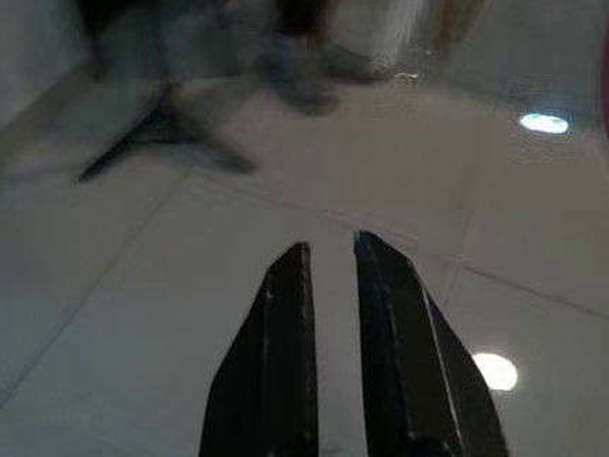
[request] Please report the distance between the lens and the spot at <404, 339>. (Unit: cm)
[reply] 7.7
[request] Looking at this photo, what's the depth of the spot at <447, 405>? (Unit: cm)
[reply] 7.0
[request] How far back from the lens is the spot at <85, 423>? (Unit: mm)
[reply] 847
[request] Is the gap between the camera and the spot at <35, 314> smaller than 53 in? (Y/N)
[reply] Y
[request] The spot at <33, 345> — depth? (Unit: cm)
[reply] 89.9
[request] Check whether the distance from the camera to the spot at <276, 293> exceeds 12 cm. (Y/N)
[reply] N
